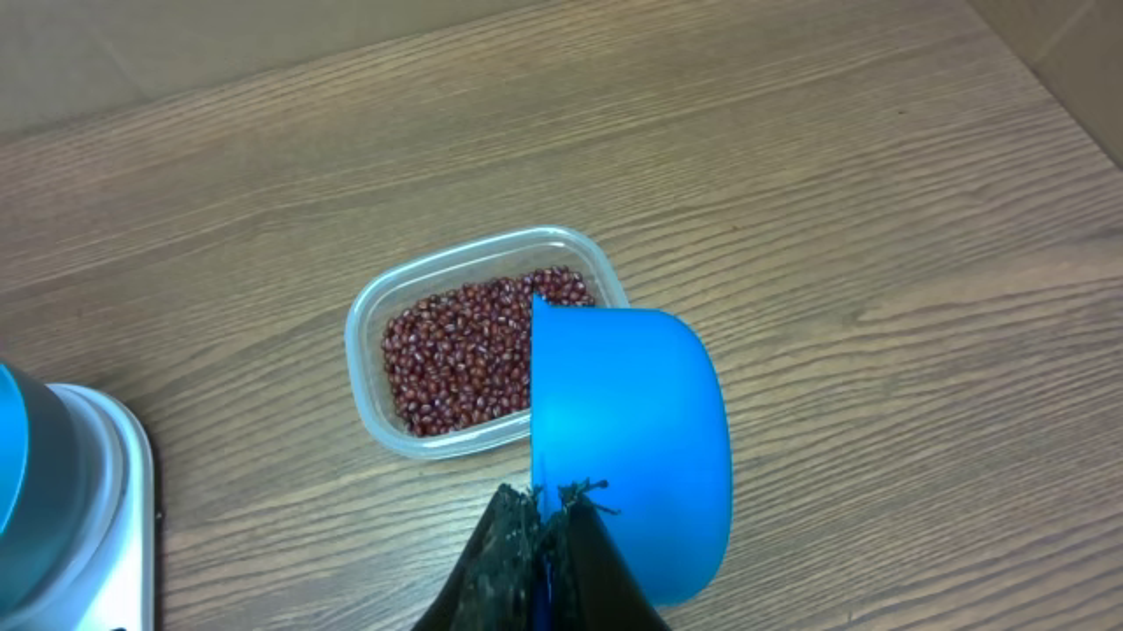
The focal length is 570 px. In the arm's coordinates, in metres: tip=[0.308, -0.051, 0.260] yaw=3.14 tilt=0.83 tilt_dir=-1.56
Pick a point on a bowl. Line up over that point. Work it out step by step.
Bowl: pixel (513, 253)
Going straight down, the gripper lands at: (563, 545)
Offset right in the image ≈ -0.030 m
Offset up in the image ≈ 0.168 m
Image right, in the arm's axes = (cos(yaw), sin(yaw)) = (cos(3.14), sin(3.14)) = (-1.000, 0.002)
Image up, in the arm's axes = (-sin(yaw), cos(yaw)) = (-0.002, -1.000)
Move = offset right × image right + offset up × image up = -0.030 × (-1.000, 0.002) + 0.168 × (-0.002, -1.000) = (0.030, -0.168) m
Target = tip + move = (0.308, -0.051) + (0.030, -0.168) = (0.338, -0.219) m
Length of the move = √(0.030² + (-0.168)²) = 0.171 m
Lined up already (within 0.02 m)? 0.171 ≥ 0.02, so no
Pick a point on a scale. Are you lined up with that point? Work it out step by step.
Scale: pixel (95, 596)
Going straight down, the gripper lands at: (563, 545)
Offset right in the image ≈ -0.262 m
Offset up in the image ≈ -0.028 m
Image right, in the arm's axes = (cos(yaw), sin(yaw)) = (cos(3.14), sin(3.14)) = (-1.000, 0.002)
Image up, in the arm's axes = (-sin(yaw), cos(yaw)) = (-0.002, -1.000)
Move = offset right × image right + offset up × image up = -0.262 × (-1.000, 0.002) + (-0.028) × (-0.002, -1.000) = (0.262, 0.027) m
Target = tip + move = (0.308, -0.051) + (0.262, 0.027) = (0.570, -0.024) m
Length of the move = √(0.262² + 0.027²) = 0.263 m
Lined up (within 0.02 m)? 0.263 ≥ 0.02, so no
